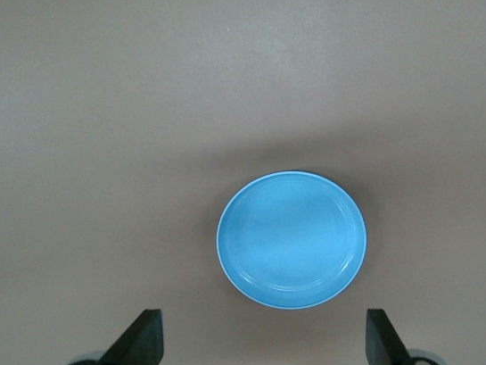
Which way should I jog the tool to line it up with the blue plate seen at (291, 231), left or right?
a) left b) right
=> b
remaining gripper advance to the blue plate seen at (291, 231)?
a) 31 cm b) 58 cm
=> a
